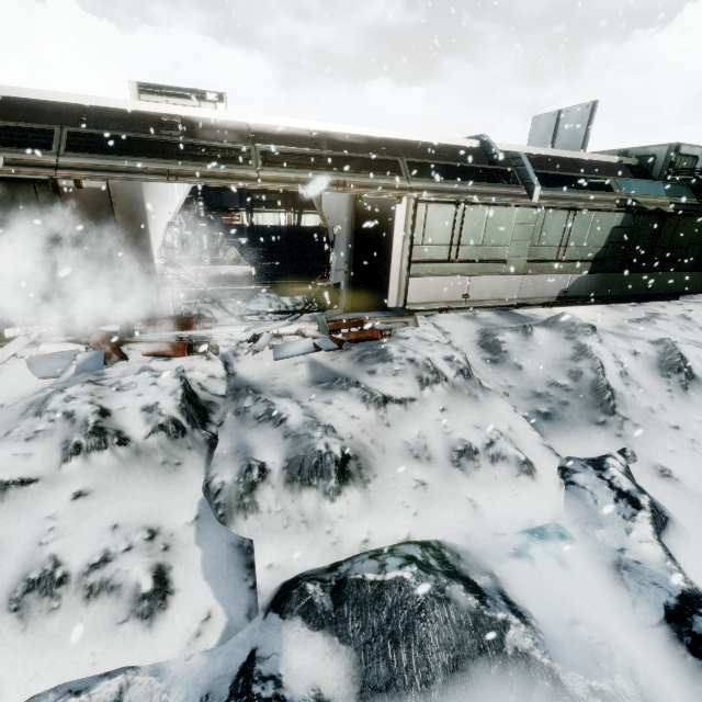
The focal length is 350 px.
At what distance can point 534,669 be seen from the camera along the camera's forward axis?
10.2ft

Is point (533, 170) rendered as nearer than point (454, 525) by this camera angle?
No

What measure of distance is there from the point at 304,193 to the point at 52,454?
12970mm

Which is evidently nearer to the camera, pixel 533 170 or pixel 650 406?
pixel 650 406

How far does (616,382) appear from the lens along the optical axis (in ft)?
22.3

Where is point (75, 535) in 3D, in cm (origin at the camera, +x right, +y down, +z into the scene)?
(-274, 183, 348)

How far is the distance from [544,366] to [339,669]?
645cm

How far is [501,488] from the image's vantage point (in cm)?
492

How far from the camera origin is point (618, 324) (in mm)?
9750

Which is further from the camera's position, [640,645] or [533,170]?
[533,170]

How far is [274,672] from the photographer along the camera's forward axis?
283 centimetres

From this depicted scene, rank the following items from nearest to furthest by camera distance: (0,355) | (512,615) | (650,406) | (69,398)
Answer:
(512,615)
(69,398)
(0,355)
(650,406)

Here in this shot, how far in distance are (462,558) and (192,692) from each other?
283 centimetres

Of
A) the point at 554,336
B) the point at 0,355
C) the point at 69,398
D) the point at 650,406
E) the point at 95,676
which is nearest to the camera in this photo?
the point at 95,676

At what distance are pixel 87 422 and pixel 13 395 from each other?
7.32 feet

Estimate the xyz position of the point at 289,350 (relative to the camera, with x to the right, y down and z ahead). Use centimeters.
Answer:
(-120, -1, 679)

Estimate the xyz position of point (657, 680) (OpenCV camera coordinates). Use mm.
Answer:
(2828, 3041, 3238)

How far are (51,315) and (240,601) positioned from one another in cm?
658

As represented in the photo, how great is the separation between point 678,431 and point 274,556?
22.8 feet

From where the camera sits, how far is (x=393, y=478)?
4734 mm

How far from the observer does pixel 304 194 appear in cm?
1523

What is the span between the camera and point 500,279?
32.4 feet

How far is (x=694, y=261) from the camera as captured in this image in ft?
39.5
